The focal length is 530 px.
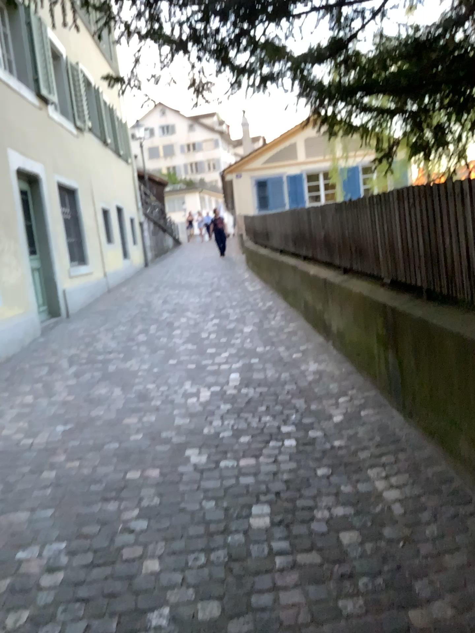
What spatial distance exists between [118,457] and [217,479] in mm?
713

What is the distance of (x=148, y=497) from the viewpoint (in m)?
2.76

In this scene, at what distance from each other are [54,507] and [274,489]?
114 cm

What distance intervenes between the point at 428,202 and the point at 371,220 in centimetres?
102

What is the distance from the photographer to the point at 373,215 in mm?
3715

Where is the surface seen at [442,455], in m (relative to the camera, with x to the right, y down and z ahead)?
(1.08, 0.76, 2.77)

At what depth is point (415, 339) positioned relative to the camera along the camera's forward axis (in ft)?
9.68

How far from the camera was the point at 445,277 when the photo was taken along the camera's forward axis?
2764 mm

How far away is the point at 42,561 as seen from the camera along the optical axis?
230 cm

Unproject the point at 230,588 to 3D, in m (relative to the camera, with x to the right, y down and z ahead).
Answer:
(-0.02, 1.08, 2.04)

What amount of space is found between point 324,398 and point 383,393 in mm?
470

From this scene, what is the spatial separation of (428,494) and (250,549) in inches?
36.2

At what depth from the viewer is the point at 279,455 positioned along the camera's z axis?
314cm

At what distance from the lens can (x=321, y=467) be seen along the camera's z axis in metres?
2.95

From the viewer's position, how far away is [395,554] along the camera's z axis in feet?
7.14

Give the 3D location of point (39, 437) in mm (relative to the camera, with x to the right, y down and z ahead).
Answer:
(-1354, 882, 3645)

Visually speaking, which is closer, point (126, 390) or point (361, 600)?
point (361, 600)

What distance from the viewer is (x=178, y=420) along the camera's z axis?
149 inches

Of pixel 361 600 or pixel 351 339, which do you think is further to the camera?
pixel 351 339

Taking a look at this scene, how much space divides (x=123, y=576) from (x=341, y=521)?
0.99m
